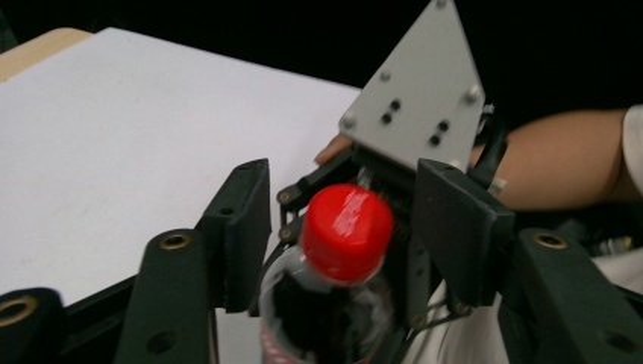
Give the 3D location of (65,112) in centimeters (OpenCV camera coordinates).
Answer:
(-31.8, -8.6, 40.8)

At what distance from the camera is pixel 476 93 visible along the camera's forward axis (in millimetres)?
131

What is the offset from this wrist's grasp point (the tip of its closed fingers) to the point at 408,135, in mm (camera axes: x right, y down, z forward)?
(26, -25, 22)

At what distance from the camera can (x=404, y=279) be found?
16.6 centimetres

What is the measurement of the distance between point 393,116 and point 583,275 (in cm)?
9.1

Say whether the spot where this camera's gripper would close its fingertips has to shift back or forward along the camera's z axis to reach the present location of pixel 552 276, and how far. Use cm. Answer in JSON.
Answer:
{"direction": "back", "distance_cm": 5.3}

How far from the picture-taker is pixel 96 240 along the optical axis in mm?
302

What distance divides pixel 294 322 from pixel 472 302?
73 mm

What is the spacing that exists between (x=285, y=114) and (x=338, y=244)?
38.7cm

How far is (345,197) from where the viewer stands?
0.333 feet

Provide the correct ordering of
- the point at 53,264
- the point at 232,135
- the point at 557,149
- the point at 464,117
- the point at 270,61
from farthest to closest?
the point at 270,61, the point at 232,135, the point at 557,149, the point at 53,264, the point at 464,117

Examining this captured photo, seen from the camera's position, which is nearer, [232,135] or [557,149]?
[557,149]

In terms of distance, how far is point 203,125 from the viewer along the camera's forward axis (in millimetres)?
430

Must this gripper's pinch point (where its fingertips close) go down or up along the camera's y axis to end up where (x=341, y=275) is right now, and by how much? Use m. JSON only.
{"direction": "down", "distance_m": 0.026}

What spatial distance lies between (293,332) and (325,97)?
0.43 meters

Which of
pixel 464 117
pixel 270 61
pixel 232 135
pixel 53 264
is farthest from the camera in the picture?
pixel 270 61

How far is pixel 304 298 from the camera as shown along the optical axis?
0.418 ft

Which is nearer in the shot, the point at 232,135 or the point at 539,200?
the point at 539,200

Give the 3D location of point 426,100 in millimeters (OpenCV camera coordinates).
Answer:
(45, -34, 137)

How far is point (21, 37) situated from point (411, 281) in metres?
1.60

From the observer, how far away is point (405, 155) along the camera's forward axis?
132 mm

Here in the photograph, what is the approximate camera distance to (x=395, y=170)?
0.15m

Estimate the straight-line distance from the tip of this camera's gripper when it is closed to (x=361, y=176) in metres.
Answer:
0.06

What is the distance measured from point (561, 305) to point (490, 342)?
27.6 cm

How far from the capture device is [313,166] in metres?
0.41

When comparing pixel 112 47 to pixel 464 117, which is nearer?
pixel 464 117

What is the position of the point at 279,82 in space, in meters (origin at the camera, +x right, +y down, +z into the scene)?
(-0.065, -0.158, 0.526)
